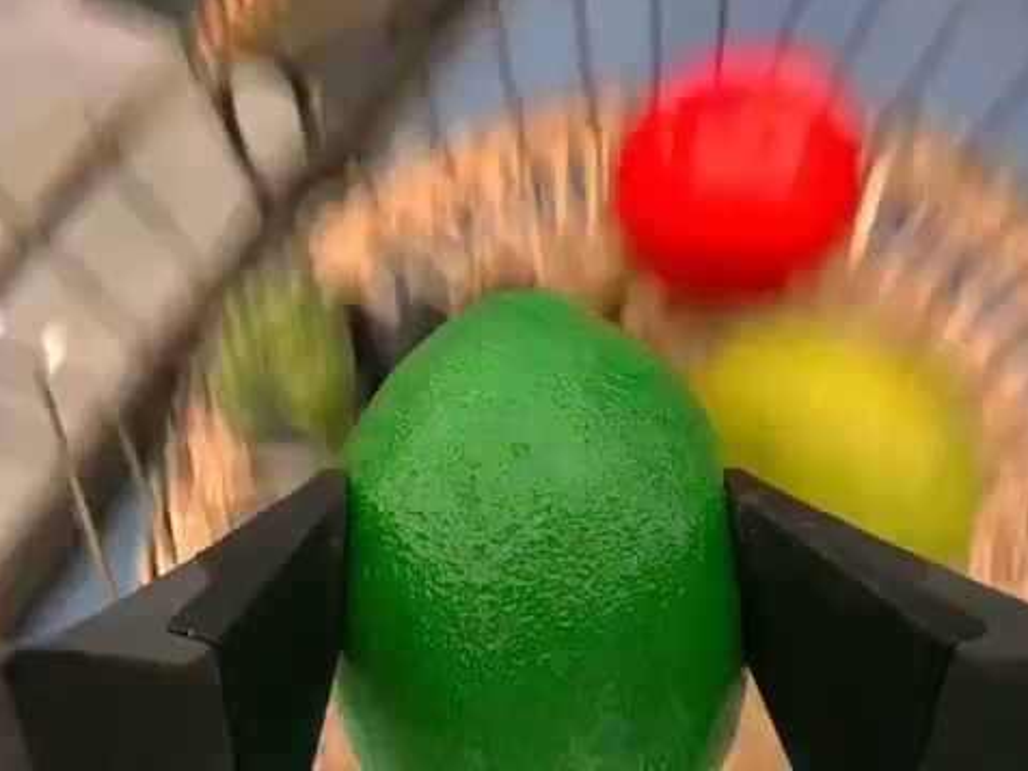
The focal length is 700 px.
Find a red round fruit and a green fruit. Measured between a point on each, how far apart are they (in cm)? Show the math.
Red round fruit: pixel (739, 180), depth ≈ 21.3 cm
Green fruit: pixel (543, 644), depth ≈ 8.1 cm
Difference in the image plane ≈ 12.0 cm
Depth difference = 21.3 - 8.1 = 13.2 cm
Straight-line distance = √(difference in the image plane² + depth difference²) = √(12.0² + 13.2²) = 17.8 cm
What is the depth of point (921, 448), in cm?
17.2
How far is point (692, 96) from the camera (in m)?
0.225
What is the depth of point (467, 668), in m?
0.083
